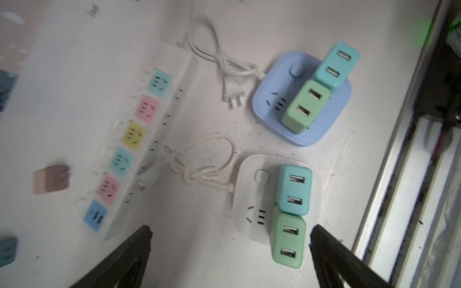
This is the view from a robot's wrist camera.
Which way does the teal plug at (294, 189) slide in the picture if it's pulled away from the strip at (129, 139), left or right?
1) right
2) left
1) right
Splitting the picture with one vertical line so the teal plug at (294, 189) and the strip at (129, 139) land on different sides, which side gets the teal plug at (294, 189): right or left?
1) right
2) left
1) right
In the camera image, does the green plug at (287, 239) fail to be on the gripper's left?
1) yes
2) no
1) yes
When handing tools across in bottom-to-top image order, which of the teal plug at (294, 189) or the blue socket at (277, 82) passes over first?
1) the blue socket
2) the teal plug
2) the teal plug
